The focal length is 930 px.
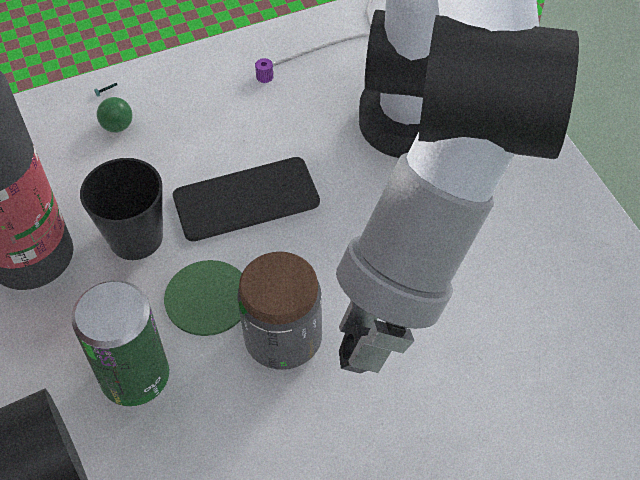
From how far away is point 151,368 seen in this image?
2.703 feet

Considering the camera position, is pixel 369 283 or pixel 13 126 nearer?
pixel 369 283

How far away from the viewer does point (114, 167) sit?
93.1 cm

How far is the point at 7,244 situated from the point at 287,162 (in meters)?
0.31

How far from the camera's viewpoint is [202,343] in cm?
90.0

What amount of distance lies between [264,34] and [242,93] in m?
0.10

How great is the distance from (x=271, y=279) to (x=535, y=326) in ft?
0.89

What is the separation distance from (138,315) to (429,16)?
15.47 inches

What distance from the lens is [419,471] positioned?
32.42 inches

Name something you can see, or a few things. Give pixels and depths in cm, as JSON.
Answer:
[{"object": "phone", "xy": [245, 198], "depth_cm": 99.0}, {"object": "ball", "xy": [114, 114], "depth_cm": 102.7}]

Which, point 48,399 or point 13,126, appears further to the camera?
point 13,126

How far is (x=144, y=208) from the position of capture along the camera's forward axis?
0.97 meters

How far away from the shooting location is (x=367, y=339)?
67.1 cm

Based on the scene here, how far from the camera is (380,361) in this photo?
2.269 feet

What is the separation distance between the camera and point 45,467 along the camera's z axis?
1.412ft

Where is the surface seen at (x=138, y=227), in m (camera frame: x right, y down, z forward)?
(-0.176, -0.012, 0.900)

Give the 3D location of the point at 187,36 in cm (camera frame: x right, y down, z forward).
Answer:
(-33.4, -51.2, 233.6)
